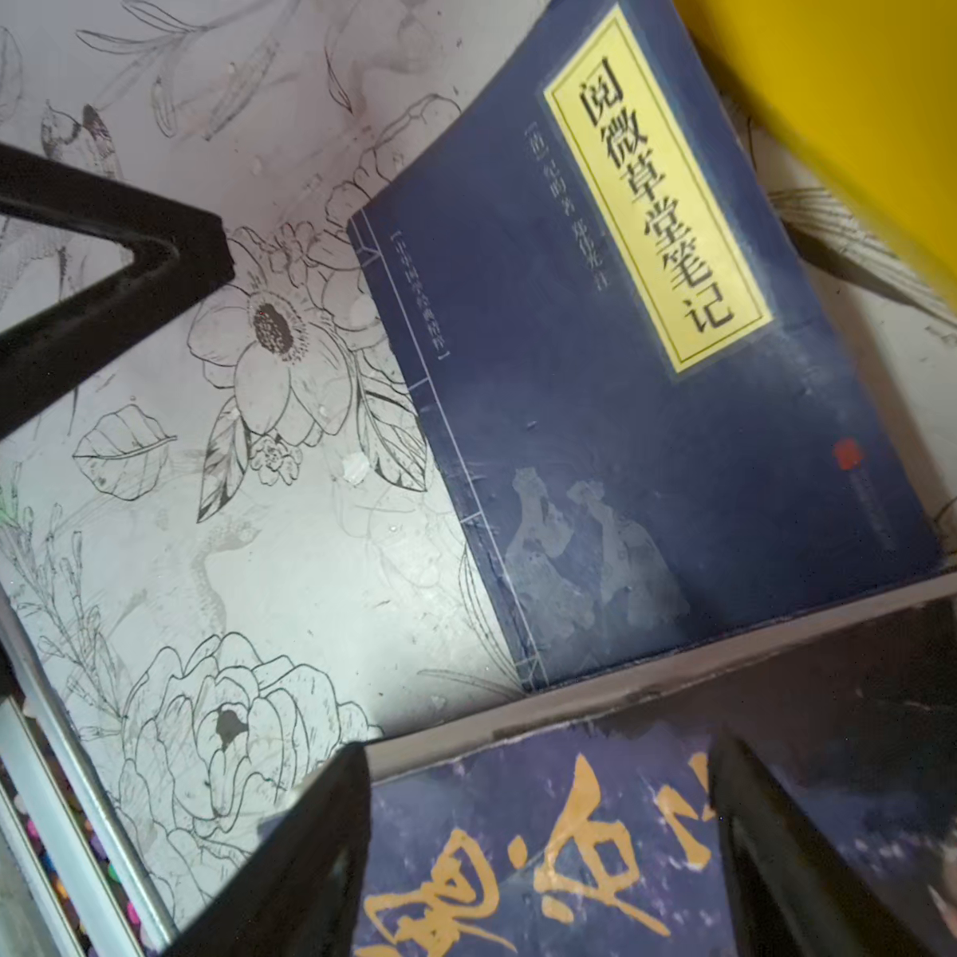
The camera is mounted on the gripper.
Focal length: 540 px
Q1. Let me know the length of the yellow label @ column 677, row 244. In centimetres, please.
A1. 9.2 cm

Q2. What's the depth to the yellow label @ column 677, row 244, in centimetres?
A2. 15.8 cm

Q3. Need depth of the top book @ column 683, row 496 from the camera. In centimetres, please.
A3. 16.5 cm

